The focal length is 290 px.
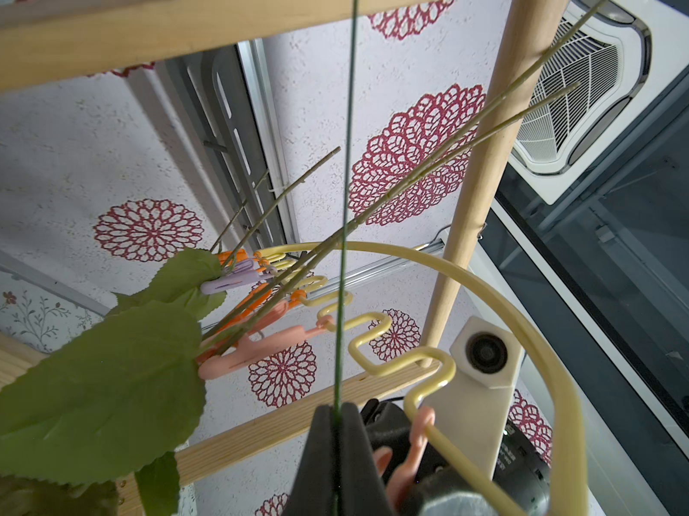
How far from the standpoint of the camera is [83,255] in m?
0.505

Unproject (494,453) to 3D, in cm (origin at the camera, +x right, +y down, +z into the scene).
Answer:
(8.5, 10.5, 16.5)

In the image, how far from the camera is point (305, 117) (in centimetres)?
45.4

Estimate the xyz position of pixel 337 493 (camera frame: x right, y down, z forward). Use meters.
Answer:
(-0.002, 0.051, 0.068)

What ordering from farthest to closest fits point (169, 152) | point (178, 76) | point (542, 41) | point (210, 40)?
point (169, 152)
point (178, 76)
point (542, 41)
point (210, 40)

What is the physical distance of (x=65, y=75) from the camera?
0.331 ft

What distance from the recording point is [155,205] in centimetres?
48.3

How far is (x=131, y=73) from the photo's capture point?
0.329m

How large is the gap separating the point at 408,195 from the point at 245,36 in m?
0.674

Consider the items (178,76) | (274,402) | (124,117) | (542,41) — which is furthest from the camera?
(274,402)

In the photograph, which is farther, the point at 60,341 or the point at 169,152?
the point at 60,341

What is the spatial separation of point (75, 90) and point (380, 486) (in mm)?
462

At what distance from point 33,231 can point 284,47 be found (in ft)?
1.488

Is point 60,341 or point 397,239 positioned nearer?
point 60,341

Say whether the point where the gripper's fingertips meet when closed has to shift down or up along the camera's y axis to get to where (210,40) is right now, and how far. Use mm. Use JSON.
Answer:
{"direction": "up", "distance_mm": 128}

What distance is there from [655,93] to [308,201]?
1772 mm

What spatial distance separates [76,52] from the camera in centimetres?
9.8

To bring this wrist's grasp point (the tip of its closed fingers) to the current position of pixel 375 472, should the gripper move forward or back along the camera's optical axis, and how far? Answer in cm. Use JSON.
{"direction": "back", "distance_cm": 3.0}

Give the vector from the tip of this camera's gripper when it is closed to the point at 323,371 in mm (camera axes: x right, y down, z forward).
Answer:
(-65, 276, 792)

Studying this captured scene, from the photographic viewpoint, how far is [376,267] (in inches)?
40.10

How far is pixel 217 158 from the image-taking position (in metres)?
0.322

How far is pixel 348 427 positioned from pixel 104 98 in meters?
0.443

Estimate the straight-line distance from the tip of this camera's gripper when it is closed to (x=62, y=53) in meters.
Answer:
0.150

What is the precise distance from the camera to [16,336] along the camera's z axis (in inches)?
15.58

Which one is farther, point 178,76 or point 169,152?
point 169,152

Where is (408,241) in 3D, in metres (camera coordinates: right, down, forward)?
(0.215, -0.051, 0.983)

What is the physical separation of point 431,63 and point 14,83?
50.0 cm
